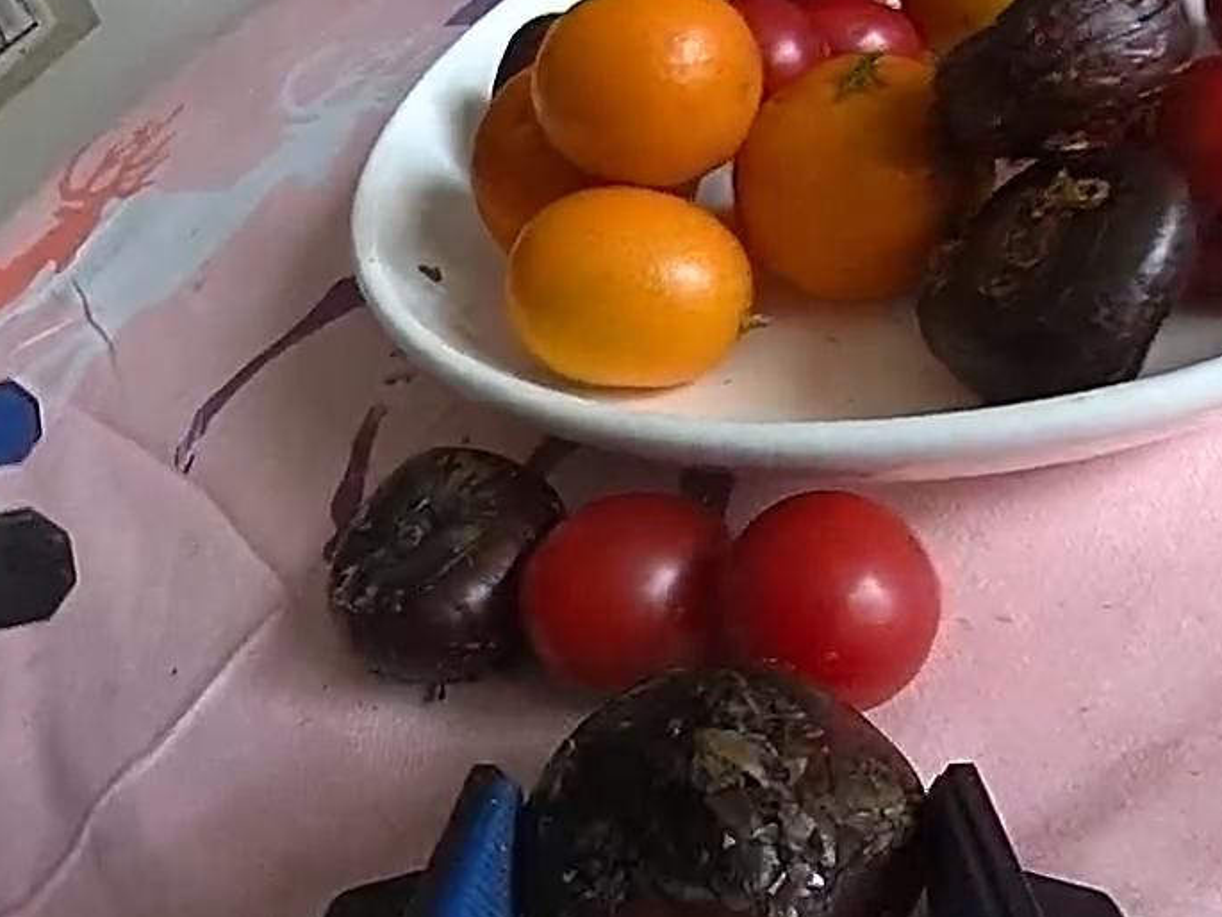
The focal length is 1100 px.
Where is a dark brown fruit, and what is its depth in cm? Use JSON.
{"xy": [725, 826], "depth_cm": 10.5}
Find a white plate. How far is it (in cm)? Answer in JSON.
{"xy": [833, 391], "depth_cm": 17.9}
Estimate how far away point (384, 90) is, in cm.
35.8
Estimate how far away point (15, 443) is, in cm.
20.1
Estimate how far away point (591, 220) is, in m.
0.172
